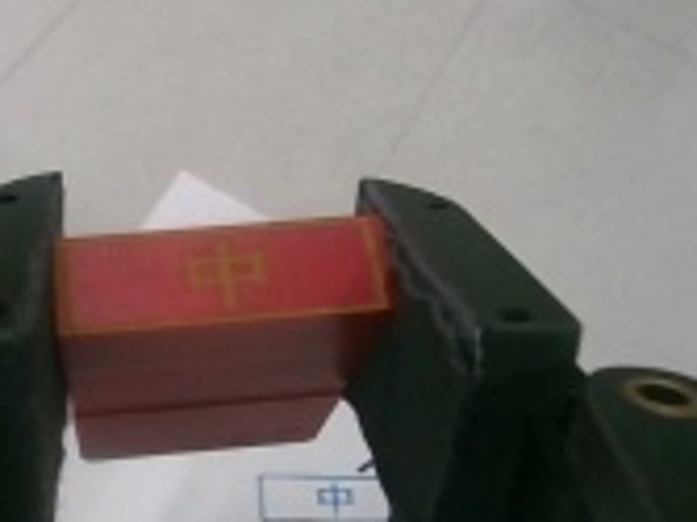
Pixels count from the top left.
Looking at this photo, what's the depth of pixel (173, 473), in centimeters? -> 17.6cm
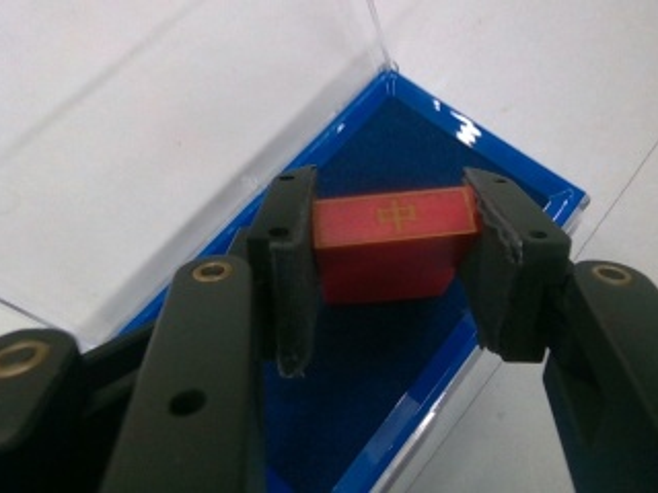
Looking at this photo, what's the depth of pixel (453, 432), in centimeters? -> 13.1cm
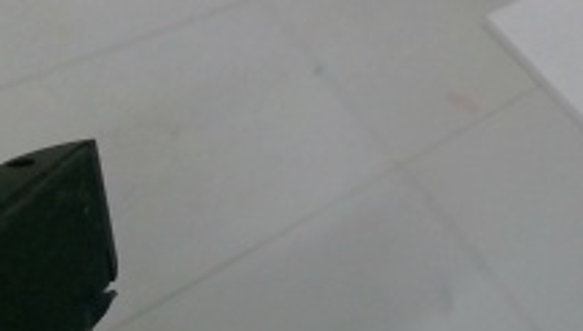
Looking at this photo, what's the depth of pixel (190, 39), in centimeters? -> 23.0cm
